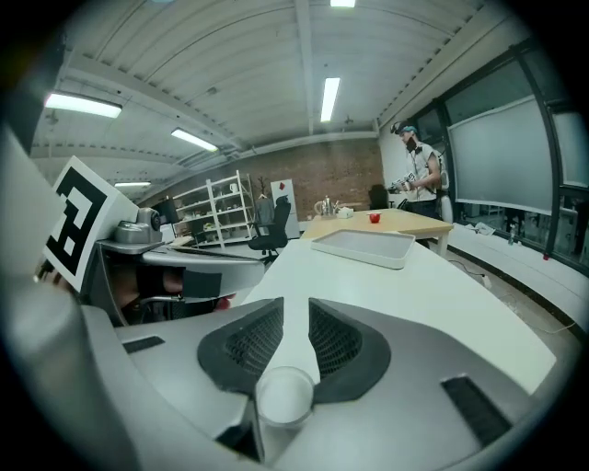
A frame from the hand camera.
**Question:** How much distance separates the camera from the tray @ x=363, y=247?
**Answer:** About 0.5 metres from the camera.

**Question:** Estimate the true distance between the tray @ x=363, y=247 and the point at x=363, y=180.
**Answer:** The distance is about 3.6 metres.

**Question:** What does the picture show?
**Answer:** A fisheye view from a gripper shows a workshop-like room with tables, a tray, shelves, an office chair, a large black-and-white marker and a person standing by the windows.

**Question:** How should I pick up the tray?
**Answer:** Grip it by its raised rim

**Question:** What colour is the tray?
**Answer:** White

